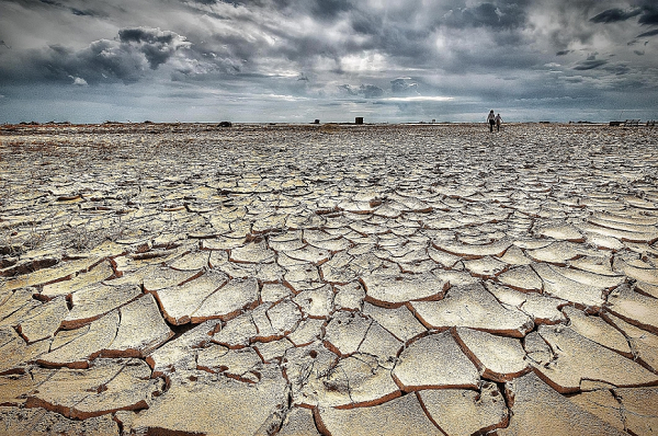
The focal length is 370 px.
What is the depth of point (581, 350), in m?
1.019
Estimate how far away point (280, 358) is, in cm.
102.4
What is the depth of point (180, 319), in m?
1.205
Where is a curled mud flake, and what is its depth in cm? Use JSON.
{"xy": [95, 393], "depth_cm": 91.8}
